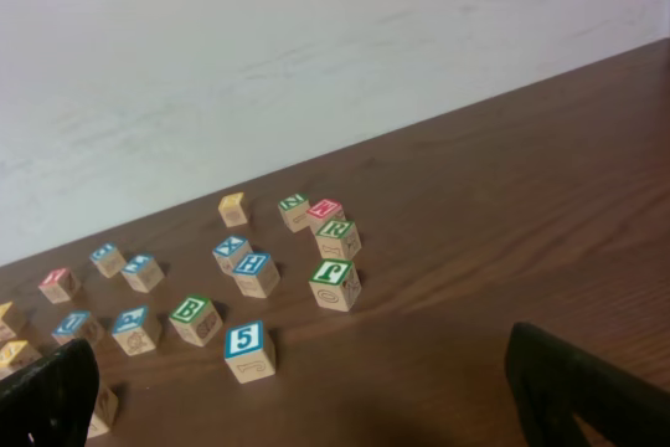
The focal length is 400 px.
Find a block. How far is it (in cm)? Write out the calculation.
Position in the image: (250, 353)
Edge pixels: (241, 327), (257, 379)
Span in pixels = √((257 - 241)² + (379 - 327)²) = 54 px
True span ≈ 4.1 cm
Distance = focal length · true span / span in pixels = 400 · 4.1 / 54 = 30.4 cm
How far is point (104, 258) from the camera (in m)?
0.507
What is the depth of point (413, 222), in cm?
40.6
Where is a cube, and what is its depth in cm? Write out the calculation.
Position in the image: (335, 283)
Edge pixels: (310, 285), (360, 285)
Span in pixels = 360 - 310 = 50 px
True span ≈ 4.2 cm
Distance = focal length · true span / span in pixels = 400 · 4.2 / 50 = 33.6 cm
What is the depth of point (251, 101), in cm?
57.0
